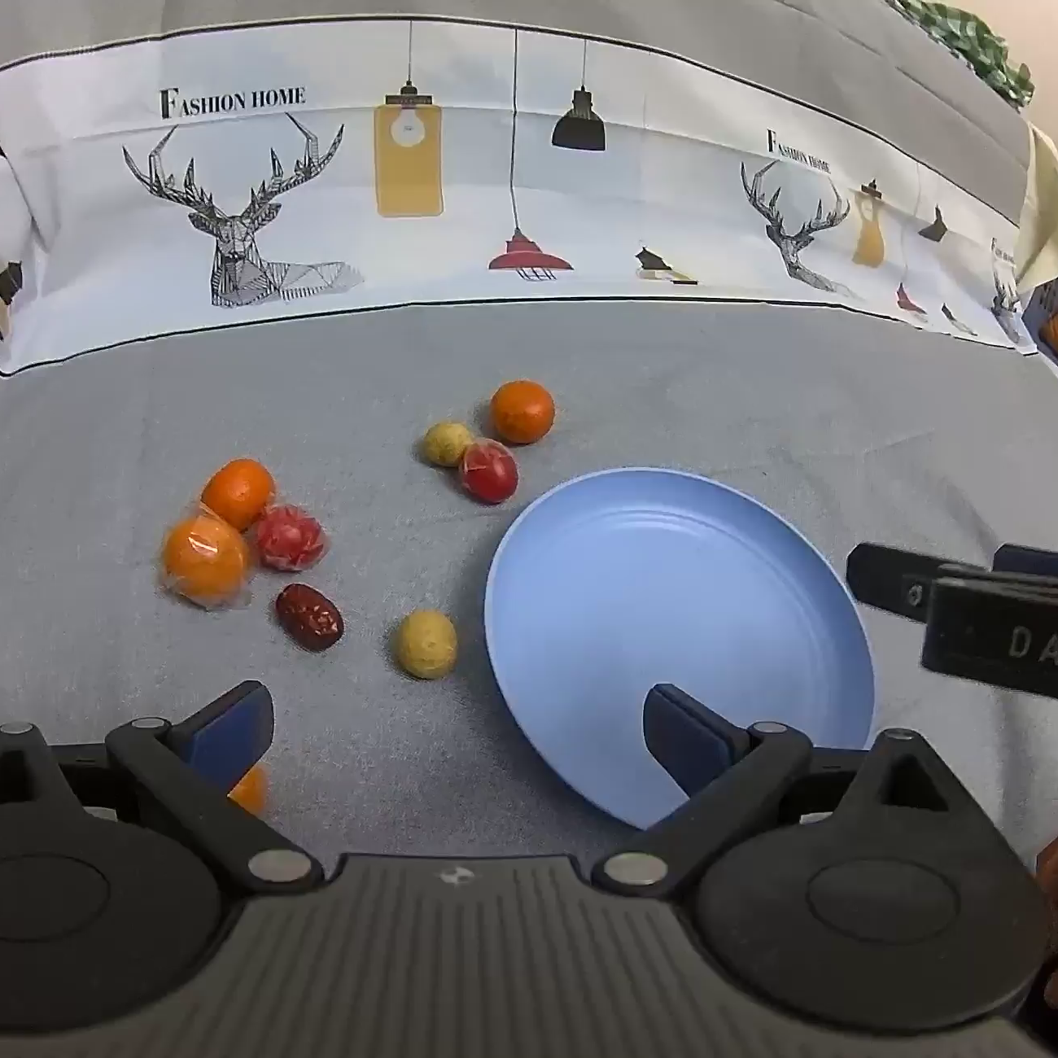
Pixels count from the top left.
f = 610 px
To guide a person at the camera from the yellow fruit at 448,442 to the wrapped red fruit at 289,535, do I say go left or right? Left.
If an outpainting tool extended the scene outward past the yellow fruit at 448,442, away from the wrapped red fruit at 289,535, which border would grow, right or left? Right.
